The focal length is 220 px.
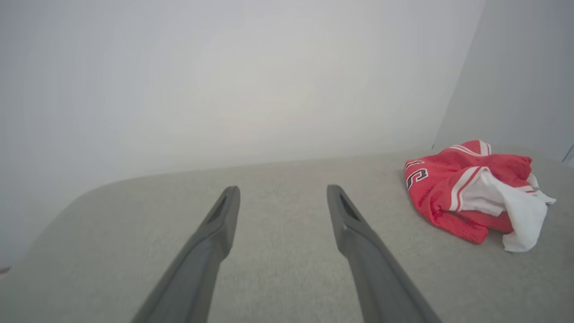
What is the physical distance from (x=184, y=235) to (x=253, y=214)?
0.09 metres

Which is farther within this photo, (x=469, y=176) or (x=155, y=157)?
(x=155, y=157)

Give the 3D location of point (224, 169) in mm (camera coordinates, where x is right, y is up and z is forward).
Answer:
(-116, -29, 431)

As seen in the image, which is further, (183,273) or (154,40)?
(154,40)

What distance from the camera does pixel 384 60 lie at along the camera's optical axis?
0.58m

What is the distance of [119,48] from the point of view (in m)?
0.44

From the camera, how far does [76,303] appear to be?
21.7 centimetres

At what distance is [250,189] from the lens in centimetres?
36.7

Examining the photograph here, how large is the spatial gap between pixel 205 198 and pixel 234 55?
32.9 centimetres

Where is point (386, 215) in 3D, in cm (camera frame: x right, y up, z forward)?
(14.3, -8.4, 30.7)

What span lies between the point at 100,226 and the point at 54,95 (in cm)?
36.0

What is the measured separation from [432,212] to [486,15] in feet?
2.15

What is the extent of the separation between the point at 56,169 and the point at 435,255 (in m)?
0.81

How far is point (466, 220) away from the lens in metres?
0.29

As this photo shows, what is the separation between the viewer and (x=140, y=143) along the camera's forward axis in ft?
1.80

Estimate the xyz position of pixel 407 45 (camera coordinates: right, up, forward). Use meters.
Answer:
(0.325, 0.291, 0.575)

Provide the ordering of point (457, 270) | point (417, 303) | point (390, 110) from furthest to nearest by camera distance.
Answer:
1. point (390, 110)
2. point (457, 270)
3. point (417, 303)

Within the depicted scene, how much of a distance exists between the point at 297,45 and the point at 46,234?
1.886 ft

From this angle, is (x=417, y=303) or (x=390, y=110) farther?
(x=390, y=110)

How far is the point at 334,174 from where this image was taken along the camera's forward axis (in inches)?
15.72

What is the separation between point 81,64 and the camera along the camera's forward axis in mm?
443

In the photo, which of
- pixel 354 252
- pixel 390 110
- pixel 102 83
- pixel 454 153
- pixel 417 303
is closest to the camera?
pixel 417 303

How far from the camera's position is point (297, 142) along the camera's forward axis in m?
0.64
